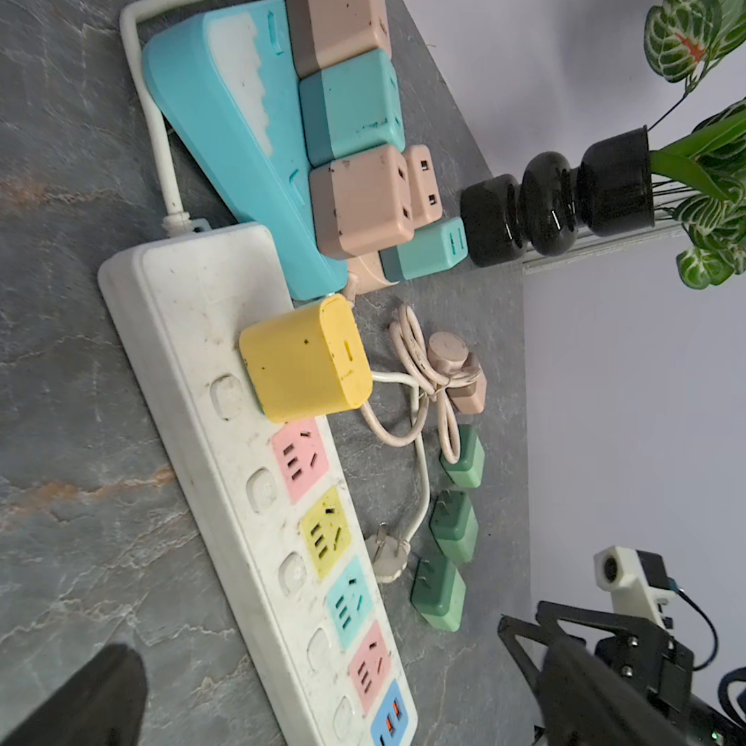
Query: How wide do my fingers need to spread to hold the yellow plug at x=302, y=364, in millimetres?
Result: 48 millimetres
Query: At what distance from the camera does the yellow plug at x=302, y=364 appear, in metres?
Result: 0.185 metres
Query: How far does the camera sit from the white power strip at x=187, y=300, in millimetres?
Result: 180 millimetres
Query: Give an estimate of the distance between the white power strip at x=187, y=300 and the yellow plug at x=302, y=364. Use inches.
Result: 2.0 inches
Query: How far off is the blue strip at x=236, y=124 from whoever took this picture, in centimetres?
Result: 19.2 centimetres
